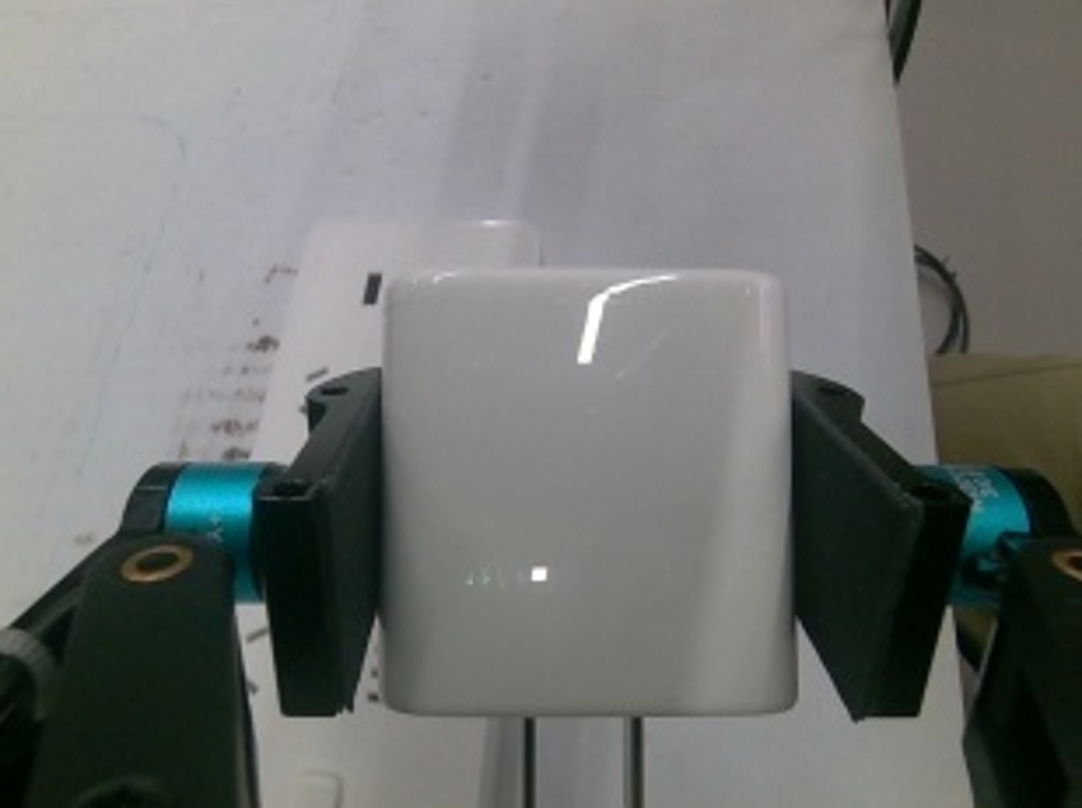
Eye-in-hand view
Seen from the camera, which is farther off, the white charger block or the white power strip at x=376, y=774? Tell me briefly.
The white power strip sits farther back.
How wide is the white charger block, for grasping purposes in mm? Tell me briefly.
Maybe 48 mm.
